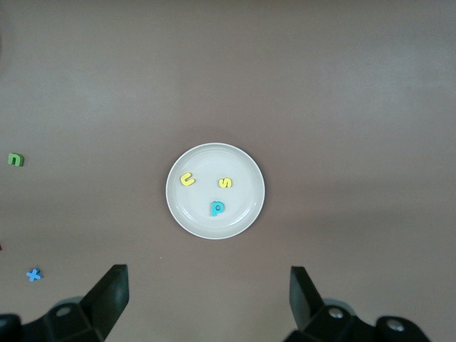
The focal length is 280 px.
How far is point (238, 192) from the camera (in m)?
0.570
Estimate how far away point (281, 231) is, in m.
0.589
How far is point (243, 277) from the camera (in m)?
0.604
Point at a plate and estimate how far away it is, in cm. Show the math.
Location: (214, 182)
Edge pixels: (181, 156), (249, 225)
Apparent size = sqrt((249 - 181)^2 + (225 - 156)^2) = 97 px
True size ≈ 19.7 cm
Depth = focal length * true size / apparent size = 280 * 19.7 / 97 = 56.9 cm
